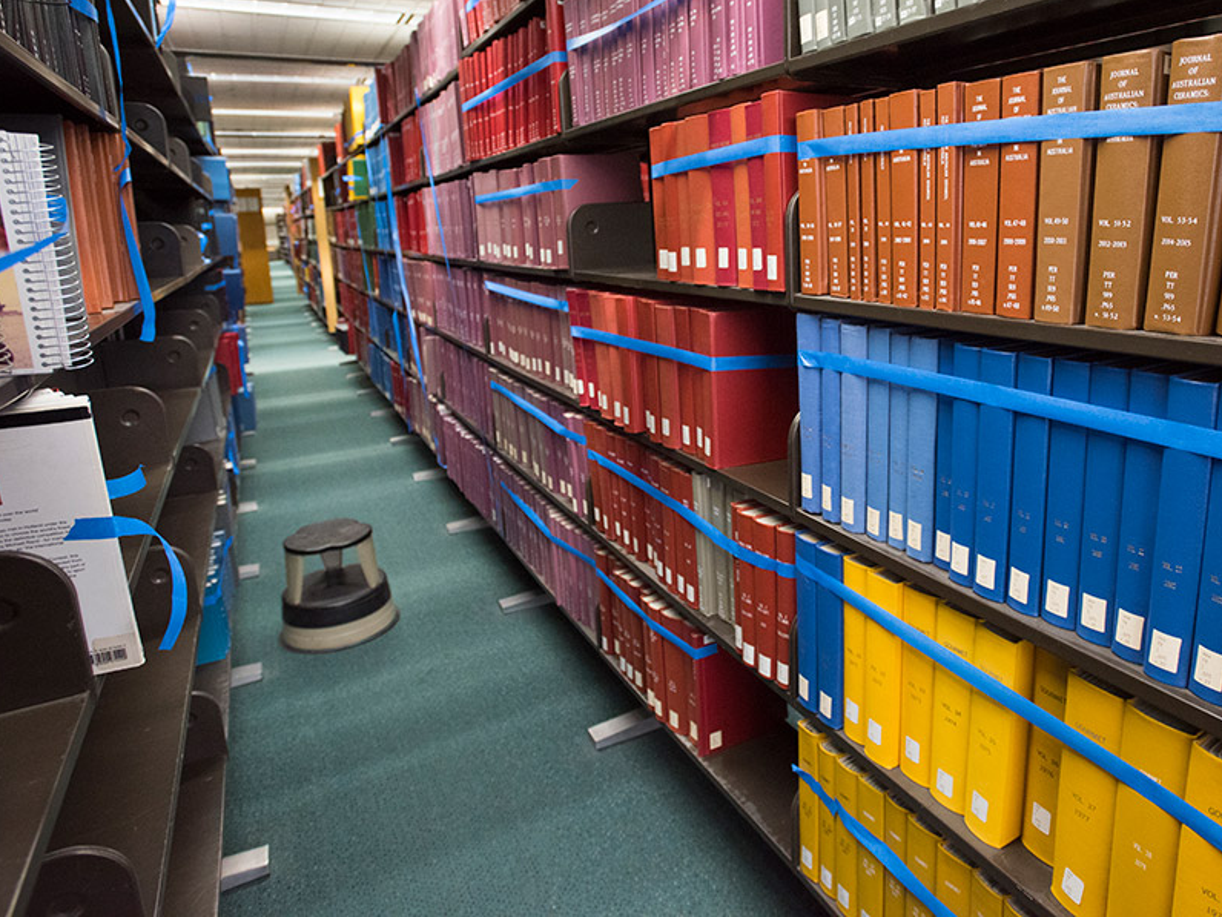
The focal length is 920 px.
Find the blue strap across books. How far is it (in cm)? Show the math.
Position in the image: (682, 354)
Endpoints: (574, 335), (789, 367)
Size in pixels = √((789 - 574)² + (367 - 335)²) = 217 px
Real size ≈ 39.5 cm
Distance from the camera = focal length × real size / size in pixels = 920 × 39.5 / 217 = 167.5 cm
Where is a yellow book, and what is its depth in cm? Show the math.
Position in the image: (997, 742)
Endpoints: (994, 847), (1001, 633)
Size in pixels = √((1001 - 994)² + (847 - 633)²) = 214 px
Real size ≈ 27.4 cm
Distance from the camera = focal length × real size / size in pixels = 920 × 27.4 / 214 = 117.8 cm
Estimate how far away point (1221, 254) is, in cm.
86.7
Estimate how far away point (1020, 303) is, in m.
1.05
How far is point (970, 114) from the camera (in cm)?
107.4
